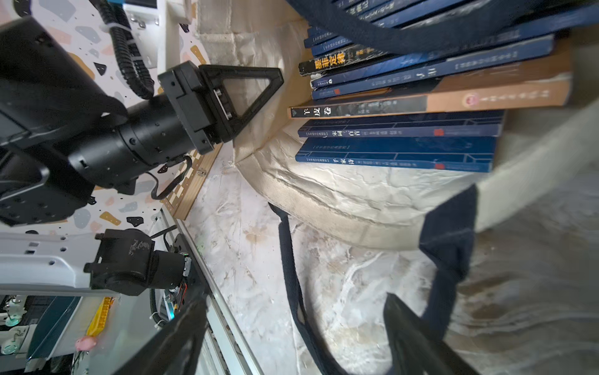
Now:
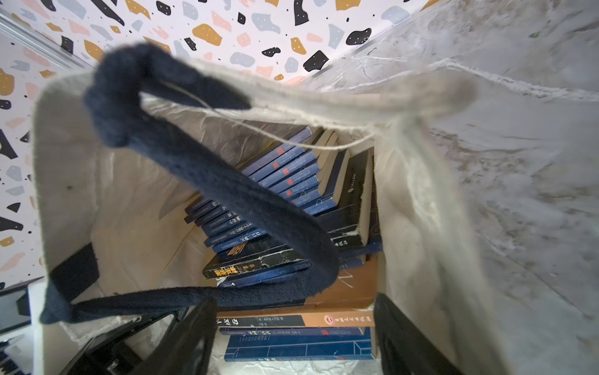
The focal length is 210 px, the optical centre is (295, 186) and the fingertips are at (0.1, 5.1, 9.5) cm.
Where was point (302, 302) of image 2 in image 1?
[435, 83]
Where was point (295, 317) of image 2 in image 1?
[416, 100]
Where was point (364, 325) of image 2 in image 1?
[526, 109]
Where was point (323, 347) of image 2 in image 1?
[419, 156]
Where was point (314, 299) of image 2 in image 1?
[455, 81]
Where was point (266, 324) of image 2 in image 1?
[369, 111]
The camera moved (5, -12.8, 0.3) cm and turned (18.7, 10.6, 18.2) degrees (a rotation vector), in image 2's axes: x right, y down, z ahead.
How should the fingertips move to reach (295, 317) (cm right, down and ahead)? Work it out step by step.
Match in image 1: (416, 100)
Lens distortion: small, but non-square pixels can throw off triangulation
Depth: about 17.8 cm
Right of the camera: about 0.0 cm
Down from the camera: about 10.4 cm
Offset = (right, down, depth) - fingertips = (0.0, 10.4, 17.8) - (0.1, 5.1, 9.5) = (-0.1, 5.3, 8.3) cm
Would the fingertips close on that exact spot? no
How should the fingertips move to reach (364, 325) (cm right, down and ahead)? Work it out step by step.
Match in image 1: (526, 109)
Lens distortion: small
With the camera's turn undone = (526, 109) rotated by (-18.7, -10.6, -18.2) degrees = (422, 139)
Shift in y = 139 - 325 = -186 px
Pixels from centre = 139 - 186 = -47 px
Depth = (focal length * move down - pixels from centre * move ahead) / shift = (210 * (-12.8) - (-47) * 0.3) / (-186) = (-2688 - (-14.1)) / (-186) = -2673.9 / (-186) = 14.4 cm
Right of the camera: about 4.8 cm
Down from the camera: about 8.9 cm
Offset = (right, down, depth) - fingertips = (4.8, 8.9, 14.4) - (0.1, 5.1, 9.5) = (4.7, 3.8, 4.9) cm
Would the fingertips close on that exact spot? no
